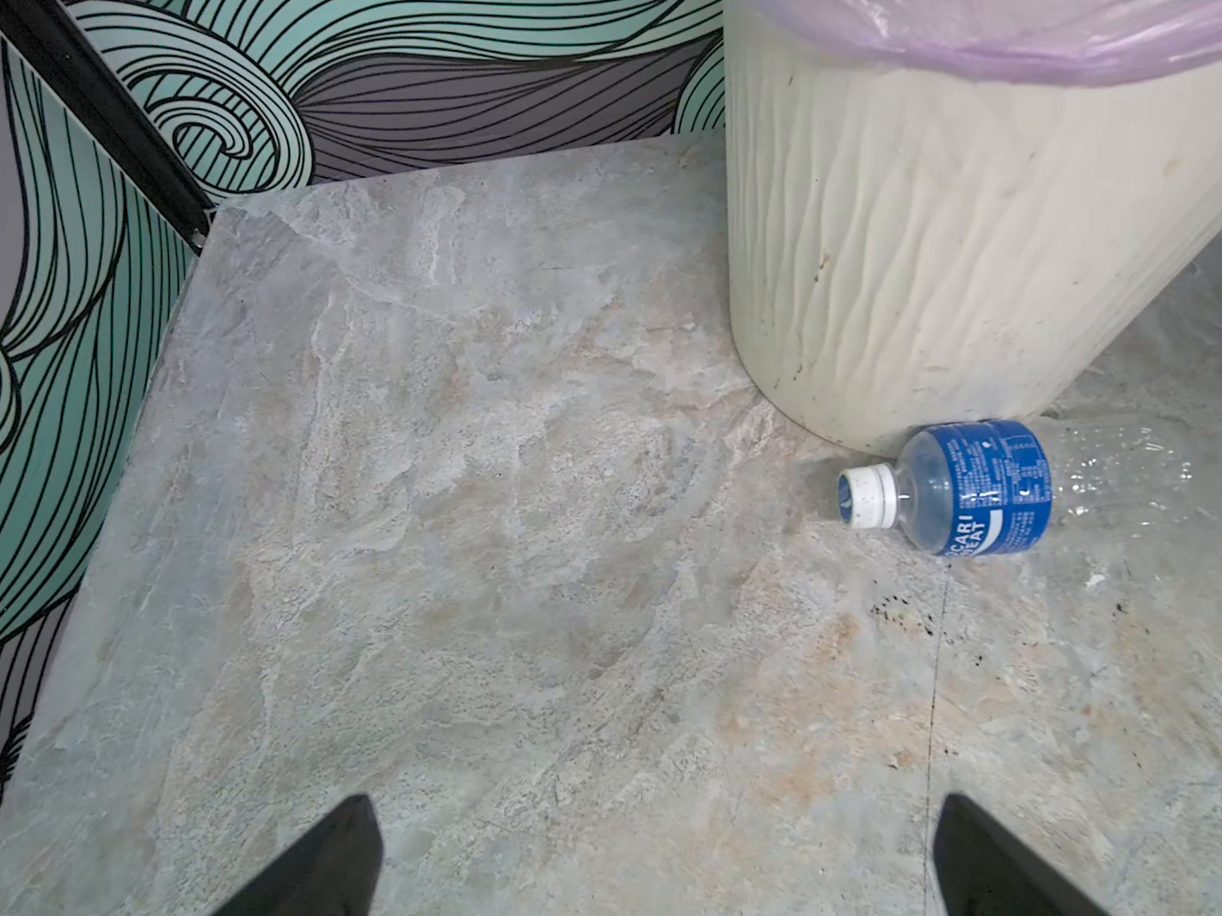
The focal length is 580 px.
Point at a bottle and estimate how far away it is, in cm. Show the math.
Pixel: (980, 487)
Edge pixels: (1011, 422), (1021, 549)
Span in the image = √((1021 - 1011)² + (549 - 422)²) = 127 px
Real span ≈ 5.8 cm
Distance from the camera = focal length × real span / span in the image = 580 × 5.8 / 127 = 26.5 cm
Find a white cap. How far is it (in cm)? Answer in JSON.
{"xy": [866, 483], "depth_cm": 29.2}
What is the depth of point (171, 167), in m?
0.50
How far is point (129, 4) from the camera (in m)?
0.42
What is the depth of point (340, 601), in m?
0.33
